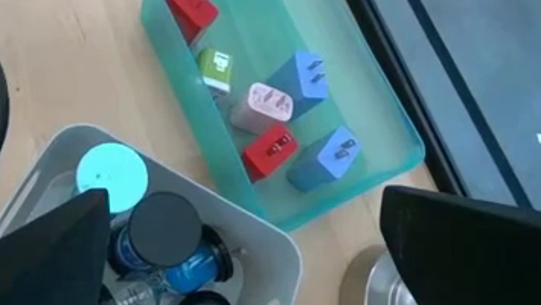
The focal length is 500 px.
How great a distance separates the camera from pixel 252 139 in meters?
0.458

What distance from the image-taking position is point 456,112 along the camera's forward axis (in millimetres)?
1937

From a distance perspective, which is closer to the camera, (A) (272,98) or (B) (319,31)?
(A) (272,98)

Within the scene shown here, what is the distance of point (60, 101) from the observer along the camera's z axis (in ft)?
1.295

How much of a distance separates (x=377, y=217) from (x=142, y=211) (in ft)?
0.918

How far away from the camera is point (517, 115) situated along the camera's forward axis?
2.086 meters

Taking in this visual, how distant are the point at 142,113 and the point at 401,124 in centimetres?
23.8

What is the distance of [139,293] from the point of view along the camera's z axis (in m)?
0.341

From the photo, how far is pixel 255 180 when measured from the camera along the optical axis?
0.412 metres

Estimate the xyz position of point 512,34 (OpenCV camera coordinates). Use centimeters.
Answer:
(103.8, -51.5, 225.9)

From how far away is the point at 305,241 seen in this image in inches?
18.26

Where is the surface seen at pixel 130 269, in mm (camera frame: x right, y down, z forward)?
(-101, 84, 352)

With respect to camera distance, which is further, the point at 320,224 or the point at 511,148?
the point at 511,148

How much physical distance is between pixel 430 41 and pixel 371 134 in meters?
1.639

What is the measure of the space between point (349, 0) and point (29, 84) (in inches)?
14.57

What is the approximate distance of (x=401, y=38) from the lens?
6.346 feet

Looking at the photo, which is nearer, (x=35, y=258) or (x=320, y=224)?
(x=35, y=258)

